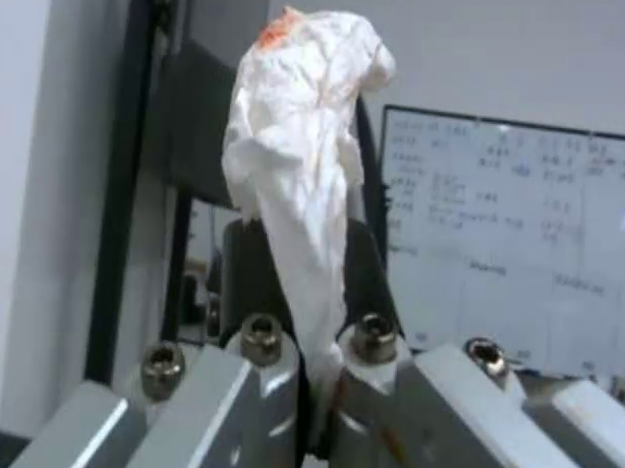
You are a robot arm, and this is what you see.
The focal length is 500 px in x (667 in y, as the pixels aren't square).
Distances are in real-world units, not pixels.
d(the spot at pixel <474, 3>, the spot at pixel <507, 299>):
1.23 meters
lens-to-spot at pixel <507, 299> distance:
2.79 meters
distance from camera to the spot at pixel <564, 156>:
2.77 meters
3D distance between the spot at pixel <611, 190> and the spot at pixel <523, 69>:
0.64 meters
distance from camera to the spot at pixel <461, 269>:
2.78 meters
